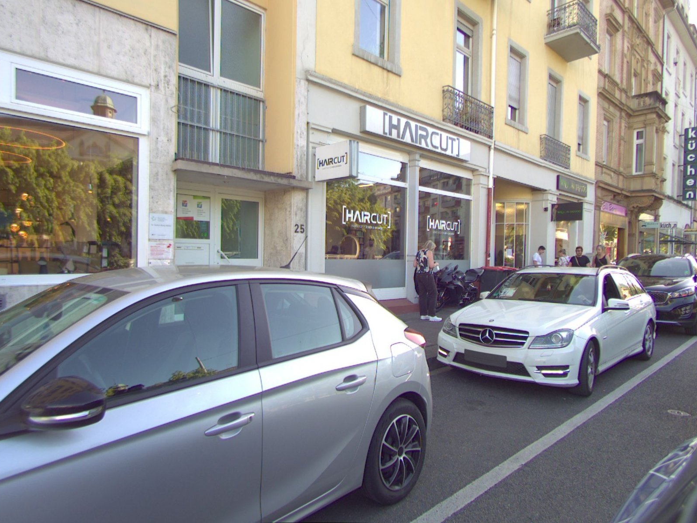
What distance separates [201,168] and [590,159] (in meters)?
17.2

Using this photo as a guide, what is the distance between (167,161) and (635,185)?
23.2m

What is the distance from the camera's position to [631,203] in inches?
877

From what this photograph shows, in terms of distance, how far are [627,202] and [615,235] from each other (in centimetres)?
169

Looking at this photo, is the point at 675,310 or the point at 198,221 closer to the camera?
the point at 198,221

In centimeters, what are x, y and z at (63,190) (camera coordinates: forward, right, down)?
(1003, -695, -167)

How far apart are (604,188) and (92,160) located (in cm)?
1968

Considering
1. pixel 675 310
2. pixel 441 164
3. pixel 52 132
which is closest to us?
pixel 52 132

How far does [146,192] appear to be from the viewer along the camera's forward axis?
5.83 metres

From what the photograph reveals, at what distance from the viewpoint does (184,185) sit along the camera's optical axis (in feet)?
23.2

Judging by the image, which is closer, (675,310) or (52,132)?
(52,132)

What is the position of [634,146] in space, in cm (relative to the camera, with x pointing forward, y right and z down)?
(2218, 1385, -540)

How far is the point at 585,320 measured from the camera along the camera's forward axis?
5197 millimetres

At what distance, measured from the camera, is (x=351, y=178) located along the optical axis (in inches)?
356

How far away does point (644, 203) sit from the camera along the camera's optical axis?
72.5 ft

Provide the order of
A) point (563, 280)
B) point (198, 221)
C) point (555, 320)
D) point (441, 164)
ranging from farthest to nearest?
1. point (441, 164)
2. point (563, 280)
3. point (198, 221)
4. point (555, 320)

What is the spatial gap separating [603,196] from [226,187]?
17.3 meters

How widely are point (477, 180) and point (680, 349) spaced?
6231mm

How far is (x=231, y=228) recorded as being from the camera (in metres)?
9.16

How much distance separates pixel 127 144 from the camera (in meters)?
6.69

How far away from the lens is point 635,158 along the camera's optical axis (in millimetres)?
22179

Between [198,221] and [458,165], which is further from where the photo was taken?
[458,165]

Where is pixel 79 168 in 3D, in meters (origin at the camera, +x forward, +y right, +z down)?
(8.89, -5.80, -1.94)
